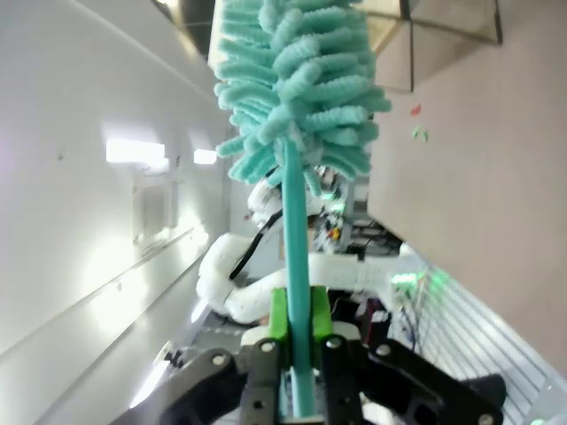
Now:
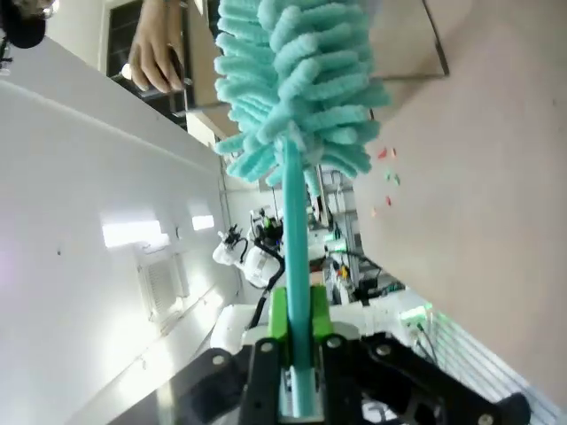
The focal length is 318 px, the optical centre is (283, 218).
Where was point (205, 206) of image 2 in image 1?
[208, 141]
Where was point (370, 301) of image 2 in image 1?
[366, 257]
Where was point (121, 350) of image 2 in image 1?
[101, 267]
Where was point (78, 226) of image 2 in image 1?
[83, 135]
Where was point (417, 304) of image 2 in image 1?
[410, 271]
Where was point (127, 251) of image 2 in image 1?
[125, 169]
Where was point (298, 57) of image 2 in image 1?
moved
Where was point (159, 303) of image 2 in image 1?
[146, 228]
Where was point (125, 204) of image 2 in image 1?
[133, 123]
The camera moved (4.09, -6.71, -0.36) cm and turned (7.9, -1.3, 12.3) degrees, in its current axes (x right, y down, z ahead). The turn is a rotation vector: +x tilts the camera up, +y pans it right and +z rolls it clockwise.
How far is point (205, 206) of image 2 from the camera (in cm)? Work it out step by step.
In image 1: (208, 141)
Lens distortion: small
Without the rotation = (208, 141) rotated by (-7.9, 1.3, -12.3) degrees = (207, 203)
Shift in y = 203 - 206 = -3 px, too small to triangulate
Estimated depth ~ 507.9 cm
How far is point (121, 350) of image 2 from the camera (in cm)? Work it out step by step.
In image 1: (101, 267)
Lens distortion: too large to triangulate
Estimated depth ~ 217.9 cm
